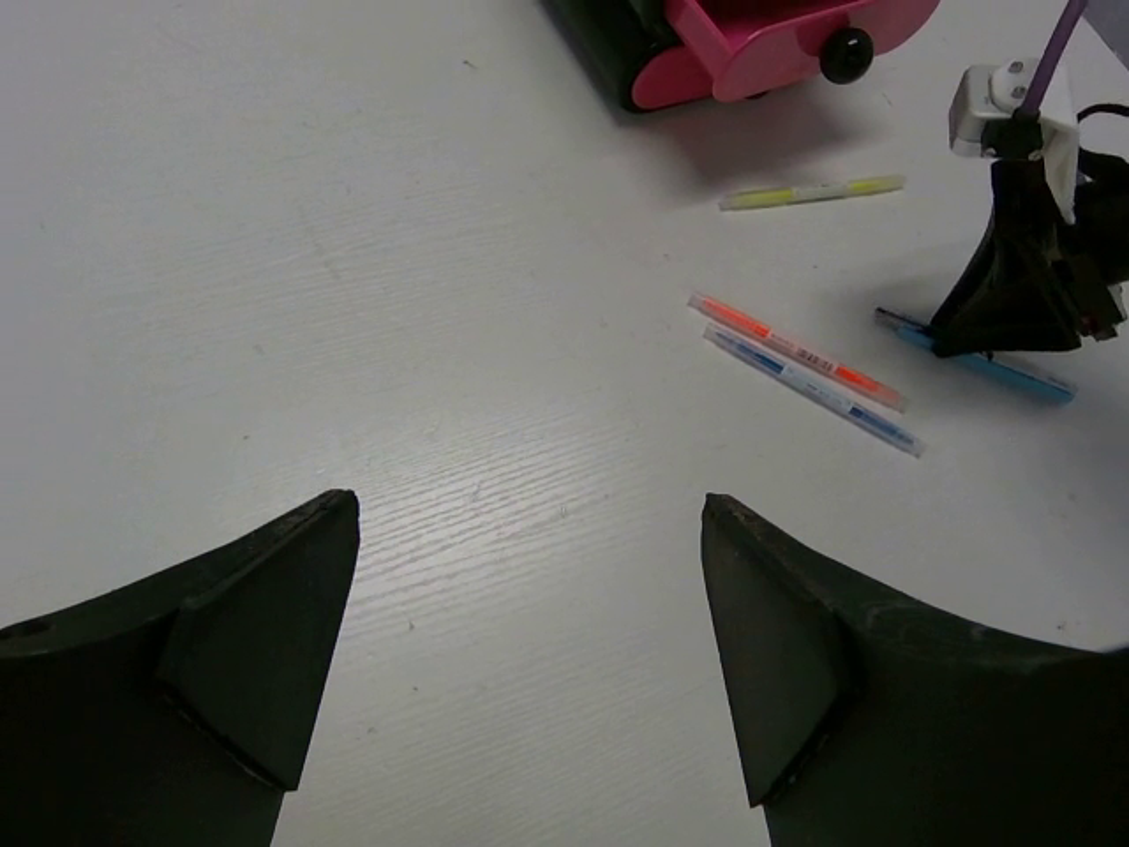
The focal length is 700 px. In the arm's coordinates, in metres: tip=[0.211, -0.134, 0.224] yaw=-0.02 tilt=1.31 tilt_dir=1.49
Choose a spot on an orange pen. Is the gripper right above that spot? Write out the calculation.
Orange pen: pixel (727, 316)
Where the gripper would land: (457, 636)
Gap right in the image ≈ 0.158 m
Gap up in the image ≈ 0.197 m
Image right, in the arm's axes = (cos(yaw), sin(yaw)) = (cos(-0.02), sin(-0.02)) = (1.000, -0.020)
Image up, in the arm's axes = (-sin(yaw), cos(yaw)) = (0.020, 1.000)
Move = gap right · image right + gap up · image up = 0.158 · (1.000, -0.020) + 0.197 · (0.020, 1.000) = (0.162, 0.194) m
Target = tip + move = (0.211, -0.134) + (0.162, 0.194) = (0.373, 0.060) m
Length of the move = √(0.162² + 0.194²) = 0.253 m
Lined up (within 0.02 m)? 0.253 ≥ 0.02, so no
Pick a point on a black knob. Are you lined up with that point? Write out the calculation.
Black knob: pixel (849, 52)
Where the gripper would land: (457, 636)
Gap right in the image ≈ 0.205 m
Gap up in the image ≈ 0.324 m
Image right, in the arm's axes = (cos(yaw), sin(yaw)) = (cos(-0.02), sin(-0.02)) = (1.000, -0.020)
Image up, in the arm's axes = (-sin(yaw), cos(yaw)) = (0.020, 1.000)
Move = gap right · image right + gap up · image up = 0.205 · (1.000, -0.020) + 0.324 · (0.020, 1.000) = (0.211, 0.320) m
Target = tip + move = (0.211, -0.134) + (0.211, 0.320) = (0.422, 0.186) m
Length of the move = √(0.211² + 0.320²) = 0.383 m
Lined up (within 0.02 m)? 0.383 ≥ 0.02, so no
